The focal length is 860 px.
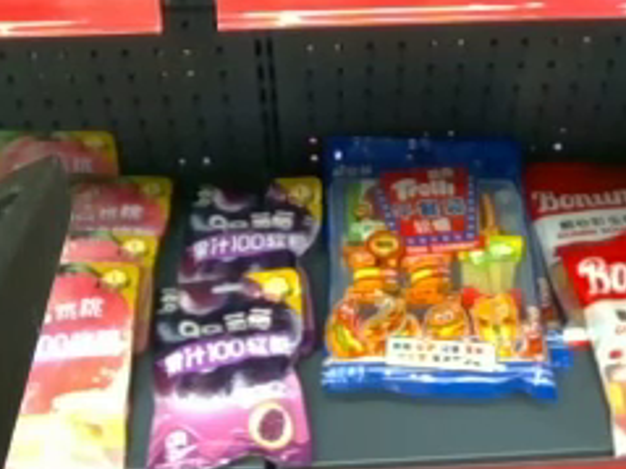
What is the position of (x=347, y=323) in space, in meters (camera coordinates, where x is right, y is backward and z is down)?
(0.026, -0.612, 0.065)

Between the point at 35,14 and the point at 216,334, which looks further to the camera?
the point at 216,334

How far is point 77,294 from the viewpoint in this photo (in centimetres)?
62.7

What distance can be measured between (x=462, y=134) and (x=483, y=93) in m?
0.04

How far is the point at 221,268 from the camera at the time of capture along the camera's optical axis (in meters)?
0.67

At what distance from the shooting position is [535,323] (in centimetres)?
61.5

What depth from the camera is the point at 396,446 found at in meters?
0.58

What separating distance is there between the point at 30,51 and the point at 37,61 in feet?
0.04

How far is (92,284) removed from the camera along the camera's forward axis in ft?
2.08

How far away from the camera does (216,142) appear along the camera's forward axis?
2.408 feet

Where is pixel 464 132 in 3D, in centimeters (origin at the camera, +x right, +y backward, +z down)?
(13.4, -73.3, -8.7)

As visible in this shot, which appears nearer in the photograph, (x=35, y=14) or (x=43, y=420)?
(x=35, y=14)

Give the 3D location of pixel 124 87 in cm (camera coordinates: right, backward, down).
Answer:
(-15.0, -69.1, -11.7)

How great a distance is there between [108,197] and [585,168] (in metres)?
0.41

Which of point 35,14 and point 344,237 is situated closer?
point 35,14

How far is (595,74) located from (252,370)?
0.37 m

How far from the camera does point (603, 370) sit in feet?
1.98

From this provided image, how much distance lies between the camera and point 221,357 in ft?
2.03

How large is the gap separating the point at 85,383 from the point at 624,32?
0.49m

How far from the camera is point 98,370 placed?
604 mm

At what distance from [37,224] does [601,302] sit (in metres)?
0.56
